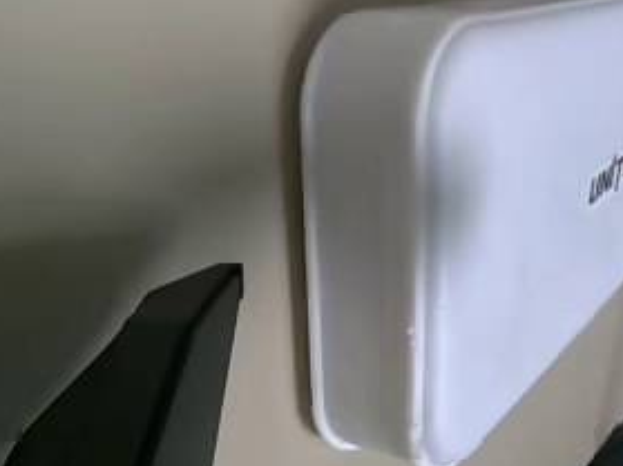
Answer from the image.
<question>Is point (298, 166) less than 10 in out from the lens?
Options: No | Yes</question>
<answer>Yes</answer>
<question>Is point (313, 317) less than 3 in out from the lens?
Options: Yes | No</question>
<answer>No</answer>
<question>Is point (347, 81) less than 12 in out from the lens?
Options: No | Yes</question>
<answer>Yes</answer>
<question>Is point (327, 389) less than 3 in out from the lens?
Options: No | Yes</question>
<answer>No</answer>
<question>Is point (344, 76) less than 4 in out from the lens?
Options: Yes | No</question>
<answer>No</answer>
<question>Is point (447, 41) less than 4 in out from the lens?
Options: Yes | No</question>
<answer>No</answer>
